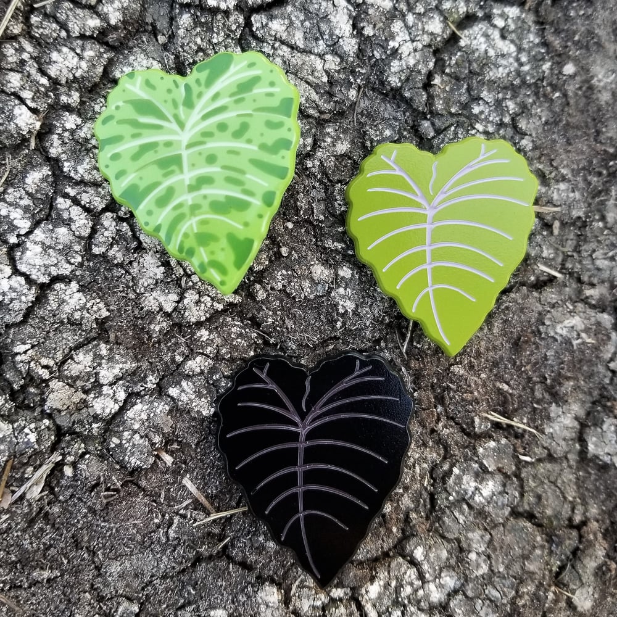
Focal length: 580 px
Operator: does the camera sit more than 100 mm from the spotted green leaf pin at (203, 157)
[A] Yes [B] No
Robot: [B] No
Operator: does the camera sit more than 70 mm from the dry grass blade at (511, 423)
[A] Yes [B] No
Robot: [A] Yes
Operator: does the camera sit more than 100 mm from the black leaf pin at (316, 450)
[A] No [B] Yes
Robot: [A] No
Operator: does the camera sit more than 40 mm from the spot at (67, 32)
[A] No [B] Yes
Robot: [B] Yes
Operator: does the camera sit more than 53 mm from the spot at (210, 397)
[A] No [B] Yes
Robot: [B] Yes
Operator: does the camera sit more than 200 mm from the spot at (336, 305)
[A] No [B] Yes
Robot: [A] No
